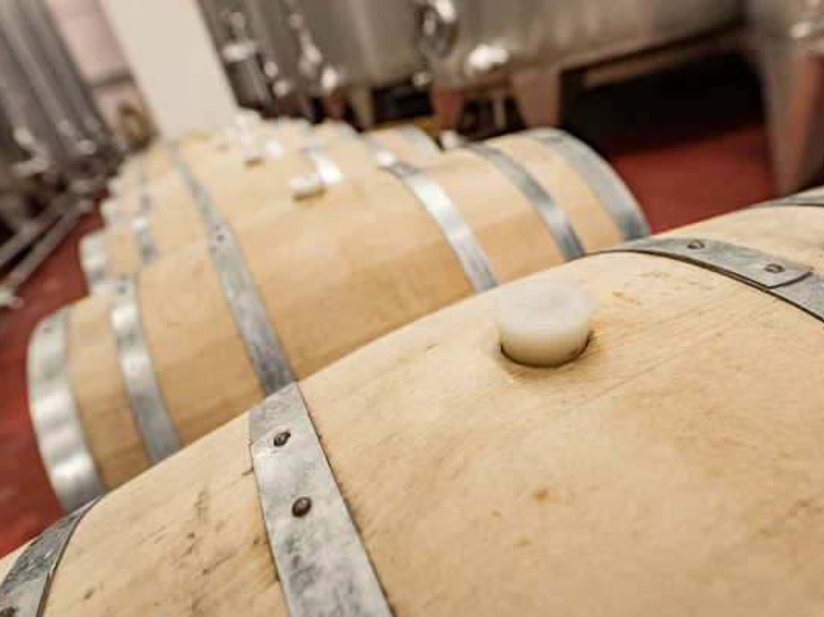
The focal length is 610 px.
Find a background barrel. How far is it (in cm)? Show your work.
Pixel: (302, 299)
Endpoints: (33, 415), (603, 164)
Size in the image = √((603 - 33)² + (415 - 164)²) = 623 px
True size ≈ 83.5 cm
Depth = focal length × true size / size in the image = 610 × 83.5 / 623 = 81.8 cm
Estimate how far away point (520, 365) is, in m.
0.486
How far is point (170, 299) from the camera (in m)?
0.815
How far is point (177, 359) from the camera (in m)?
0.758
